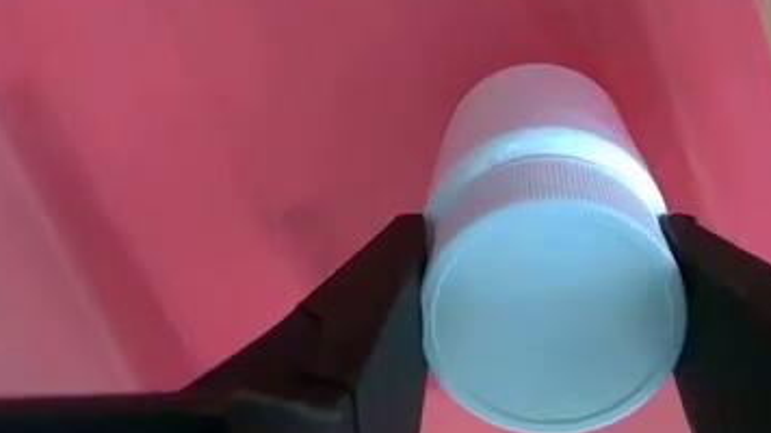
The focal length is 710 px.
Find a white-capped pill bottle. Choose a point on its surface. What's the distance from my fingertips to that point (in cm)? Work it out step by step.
Where the fingertips would meet: at (555, 240), depth ~ 10.9 cm
White-capped pill bottle: at (544, 263), depth ~ 8.7 cm
Forward = object depth - fingertip depth = 8.7 - 10.9 = -2.2 cm
Right of the fingertips ~ -0.3 cm
Down from the fingertips ~ -0.1 cm
Distance = sqrt(forward**2 + right**2 + down**2) = sqrt((-2.2)**2 + (-0.3)**2 + (-0.1)**2) = 2.2 cm
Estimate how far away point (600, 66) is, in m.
0.164
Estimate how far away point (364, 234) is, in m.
0.181
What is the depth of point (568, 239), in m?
0.086
